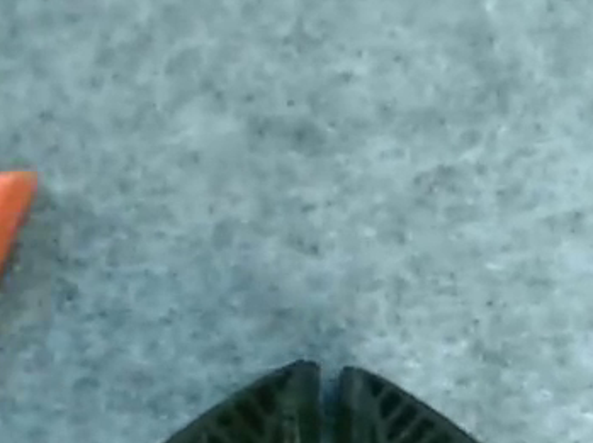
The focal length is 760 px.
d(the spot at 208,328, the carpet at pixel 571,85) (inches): 2.6
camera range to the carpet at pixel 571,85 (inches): 4.4
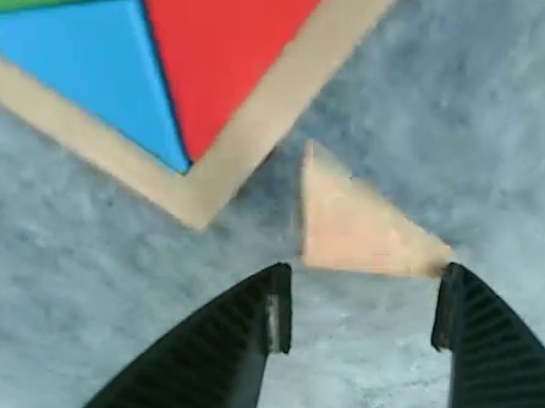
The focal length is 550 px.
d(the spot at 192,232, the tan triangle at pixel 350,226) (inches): 1.5
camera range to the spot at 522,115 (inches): 4.0
